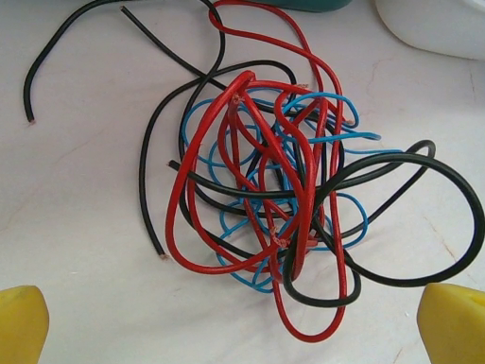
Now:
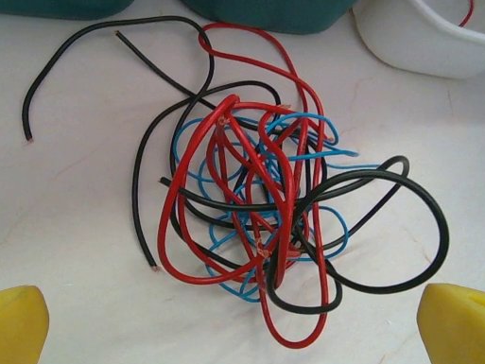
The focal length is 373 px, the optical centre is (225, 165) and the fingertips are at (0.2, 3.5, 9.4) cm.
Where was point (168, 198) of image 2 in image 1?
[177, 183]
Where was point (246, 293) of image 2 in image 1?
[259, 284]
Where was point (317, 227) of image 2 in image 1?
[335, 215]
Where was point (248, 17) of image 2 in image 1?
out of view
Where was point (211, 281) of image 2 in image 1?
[222, 270]
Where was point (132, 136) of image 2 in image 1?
[139, 118]
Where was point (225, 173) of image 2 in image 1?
[237, 157]
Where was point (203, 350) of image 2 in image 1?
[213, 342]
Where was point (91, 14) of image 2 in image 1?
out of view
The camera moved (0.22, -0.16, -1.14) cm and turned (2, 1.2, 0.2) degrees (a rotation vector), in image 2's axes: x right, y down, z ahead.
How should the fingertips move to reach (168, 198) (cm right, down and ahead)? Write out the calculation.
In image 1: (177, 183)
Lens distortion: small
Corrected for the turn = (177, 183) rotated by (-2, -1.2, -0.2) degrees = (169, 196)
Parallax in y = 196 − 198 = -2 px, too small to triangulate
Depth by eye ≈ 15.6 cm
Right of the camera = (x − centre x) × depth ÷ focal length = (168 − 225) × 15.6 ÷ 373 = -2.4 cm
Down from the camera = (y − centre y) × depth ÷ focal length = (198 − 165) × 15.6 ÷ 373 = 1.4 cm
From the fingertips = (right, down, depth) − fingertips = (-2.4, 1.4, 15.6) − (0.2, 3.5, 9.4) = (-2.6, -2.1, 6.2) cm
Would the fingertips close on that exact spot? no
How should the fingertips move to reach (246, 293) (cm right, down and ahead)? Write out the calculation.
In image 1: (259, 284)
Lens distortion: small
Corrected for the turn = (259, 284) rotated by (-2, -1.2, -0.2) degrees = (252, 298)
Parallax in x = 252 − 246 = 6 px, too small to triangulate
Depth by eye ≈ 18.0 cm
Right of the camera = (x − centre x) × depth ÷ focal length = (246 − 225) × 18.0 ÷ 373 = 1.0 cm
Down from the camera = (y − centre y) × depth ÷ focal length = (293 − 165) × 18.0 ÷ 373 = 6.2 cm
From the fingertips = (right, down, depth) − fingertips = (1.0, 6.2, 18.0) − (0.2, 3.5, 9.4) = (0.8, 2.7, 8.6) cm
Would the fingertips close on that exact spot? no
